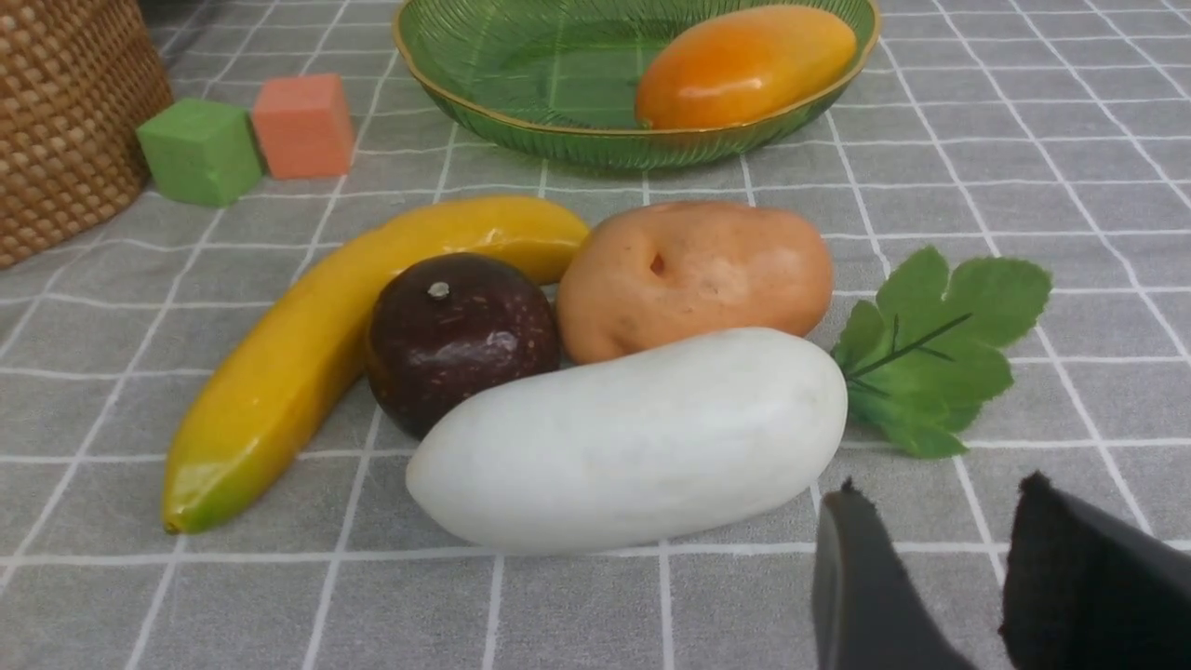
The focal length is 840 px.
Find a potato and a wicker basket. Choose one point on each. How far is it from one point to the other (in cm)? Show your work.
Potato: pixel (689, 268), depth ≈ 26.0 cm
Wicker basket: pixel (85, 82), depth ≈ 36.5 cm
Difference across the image ≈ 26.7 cm
Depth difference = 36.5 - 26.0 = 10.5 cm
Total distance = √(difference across the image² + depth difference²) = √(26.7² + 10.5²) = 28.7 cm
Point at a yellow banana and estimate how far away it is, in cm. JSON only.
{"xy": [266, 401], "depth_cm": 26.2}
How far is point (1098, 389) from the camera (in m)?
0.30
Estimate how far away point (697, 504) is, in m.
0.23
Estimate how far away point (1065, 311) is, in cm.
32.6
